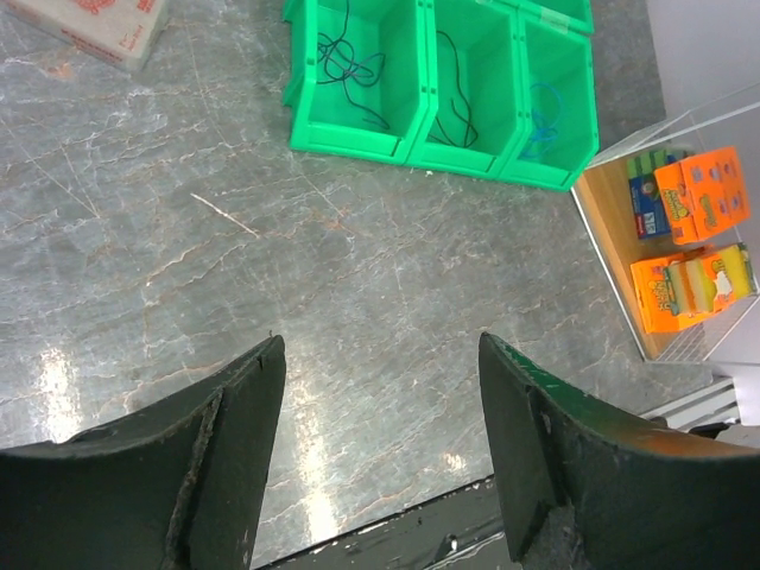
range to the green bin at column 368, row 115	49.7 cm.
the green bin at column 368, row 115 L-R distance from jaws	Left: 1.5 cm.
